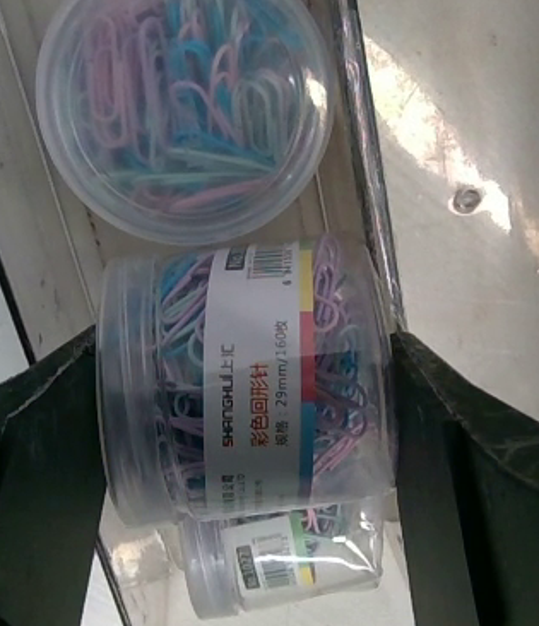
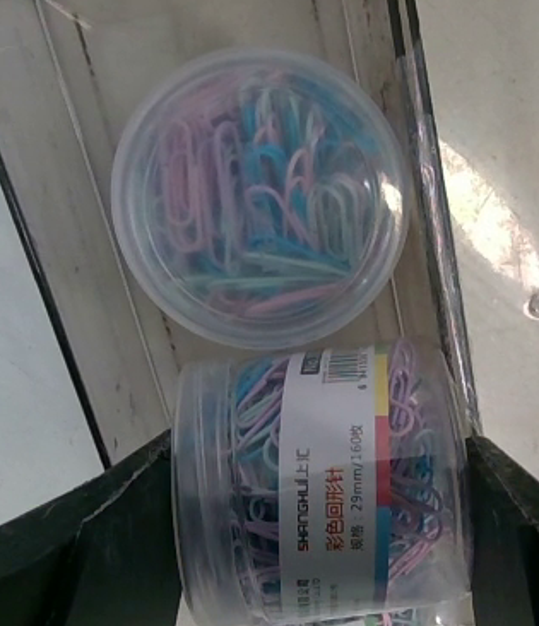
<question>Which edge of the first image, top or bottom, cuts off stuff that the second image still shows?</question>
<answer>top</answer>
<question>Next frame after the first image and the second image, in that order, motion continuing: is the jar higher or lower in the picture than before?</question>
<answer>lower</answer>
